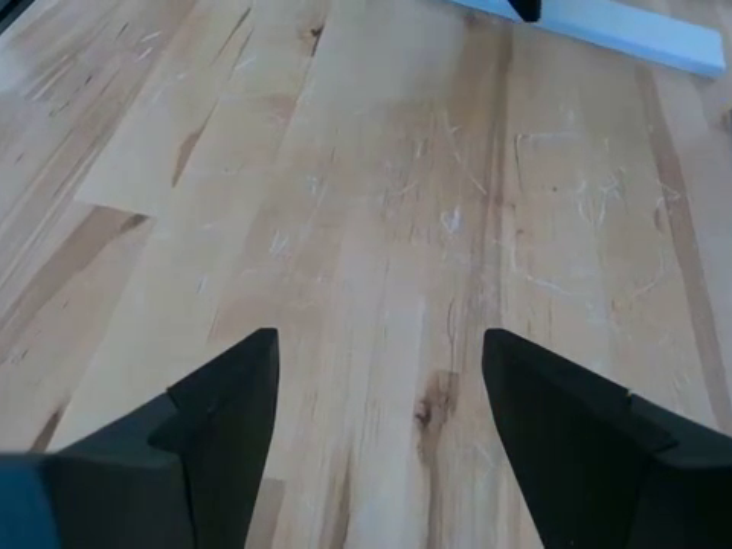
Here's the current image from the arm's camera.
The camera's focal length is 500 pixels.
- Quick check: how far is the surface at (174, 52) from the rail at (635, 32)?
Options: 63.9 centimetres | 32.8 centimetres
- 32.8 centimetres
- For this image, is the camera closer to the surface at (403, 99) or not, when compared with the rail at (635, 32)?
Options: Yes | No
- Yes
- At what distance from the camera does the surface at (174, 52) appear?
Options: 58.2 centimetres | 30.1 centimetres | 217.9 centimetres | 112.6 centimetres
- 30.1 centimetres
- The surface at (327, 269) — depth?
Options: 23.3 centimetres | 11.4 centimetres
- 23.3 centimetres
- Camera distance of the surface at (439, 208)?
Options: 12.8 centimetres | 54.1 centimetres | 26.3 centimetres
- 26.3 centimetres
